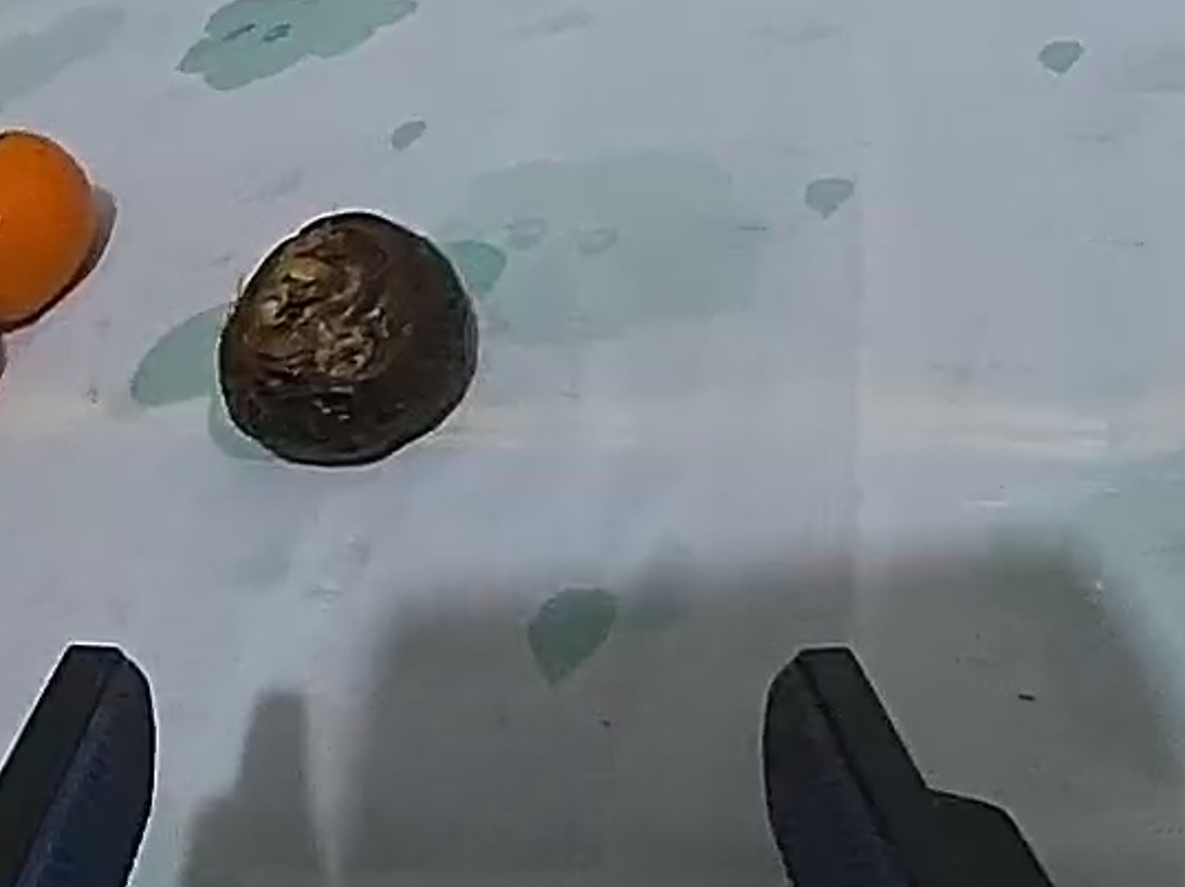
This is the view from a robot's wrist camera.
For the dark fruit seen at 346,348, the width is four centimetres.
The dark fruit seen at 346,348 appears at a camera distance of nineteen centimetres.
